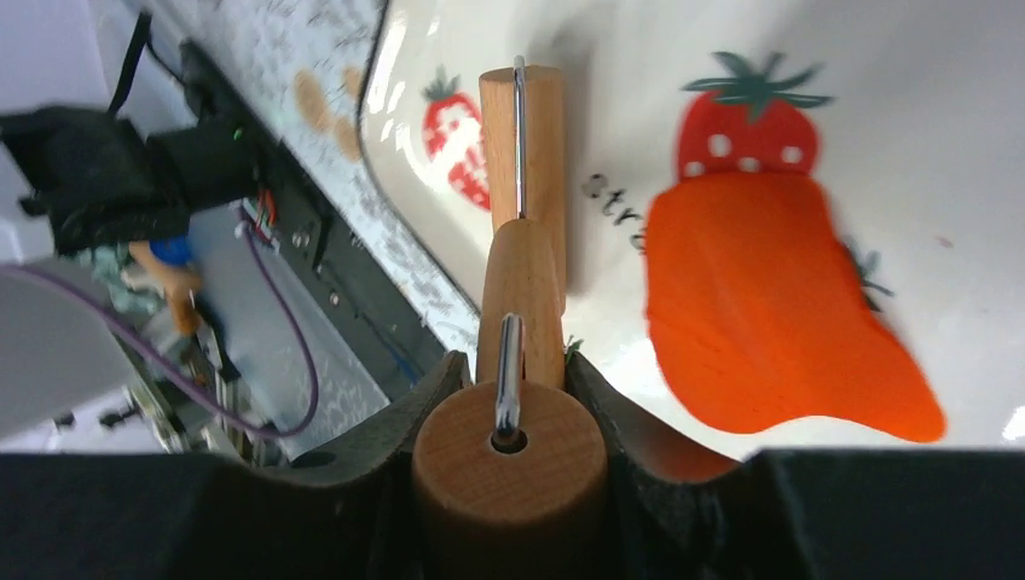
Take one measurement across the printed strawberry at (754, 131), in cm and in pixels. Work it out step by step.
Physical size ~ 3.1 cm
Opposite edges: (754, 69), (754, 170)
Size in pixels = 170 - 69 = 101 px
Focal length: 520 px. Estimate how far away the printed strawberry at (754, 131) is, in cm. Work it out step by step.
Distance from the camera = focal length * physical size / size in pixels = 520 * 3.1 / 101 = 16.0 cm
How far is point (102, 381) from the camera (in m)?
1.836
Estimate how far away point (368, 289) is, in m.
0.390
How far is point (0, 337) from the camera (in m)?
1.687
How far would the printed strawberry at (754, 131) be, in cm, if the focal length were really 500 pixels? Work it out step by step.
Distance from the camera = focal length * physical size / size in pixels = 500 * 3.1 / 101 = 15.3 cm
